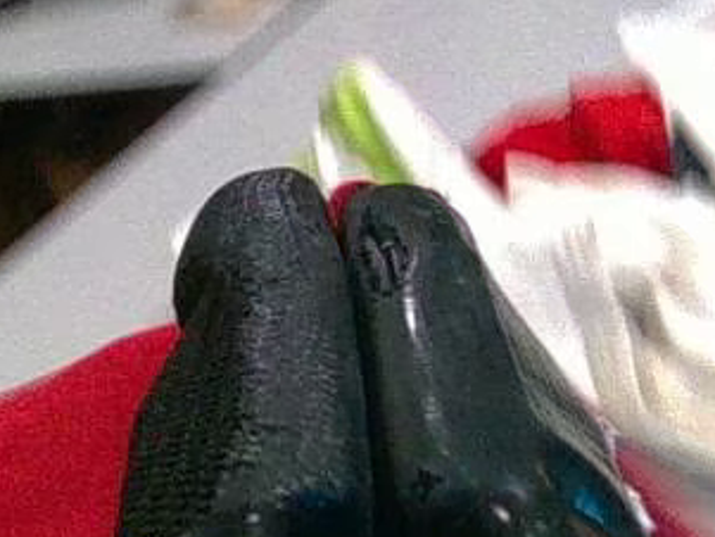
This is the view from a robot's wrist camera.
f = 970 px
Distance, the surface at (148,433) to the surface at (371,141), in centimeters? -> 45cm.
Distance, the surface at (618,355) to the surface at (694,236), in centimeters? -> 7cm.
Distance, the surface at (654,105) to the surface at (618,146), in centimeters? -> 3cm.
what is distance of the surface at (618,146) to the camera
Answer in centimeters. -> 53cm.
